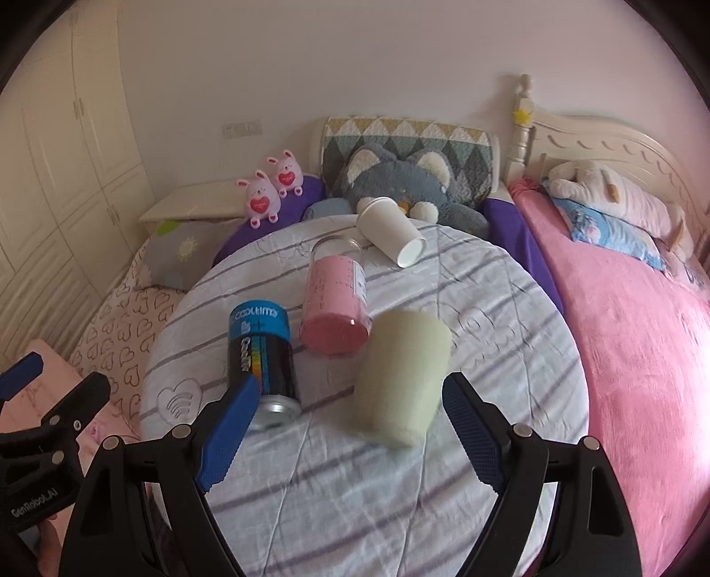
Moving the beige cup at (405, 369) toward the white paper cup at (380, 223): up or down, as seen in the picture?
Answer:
up
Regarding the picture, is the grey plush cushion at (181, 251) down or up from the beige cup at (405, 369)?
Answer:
up
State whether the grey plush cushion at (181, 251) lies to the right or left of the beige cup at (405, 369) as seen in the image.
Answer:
left
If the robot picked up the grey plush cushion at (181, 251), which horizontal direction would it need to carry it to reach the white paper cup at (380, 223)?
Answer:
right
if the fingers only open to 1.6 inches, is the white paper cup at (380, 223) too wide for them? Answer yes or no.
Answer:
yes
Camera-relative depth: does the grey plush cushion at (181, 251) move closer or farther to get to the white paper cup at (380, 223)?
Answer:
closer
